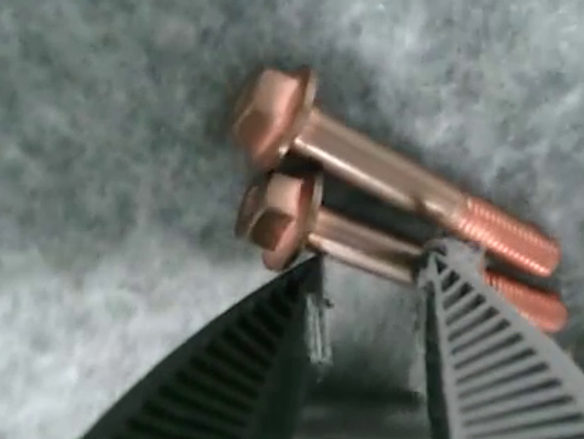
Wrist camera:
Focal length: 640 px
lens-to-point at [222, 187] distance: 11.5 centimetres
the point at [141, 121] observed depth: 11.0 centimetres
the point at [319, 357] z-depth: 11.7 centimetres
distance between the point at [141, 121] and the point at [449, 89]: 5.5 centimetres
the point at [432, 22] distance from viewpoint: 11.3 centimetres
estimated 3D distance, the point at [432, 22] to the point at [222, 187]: 4.8 centimetres
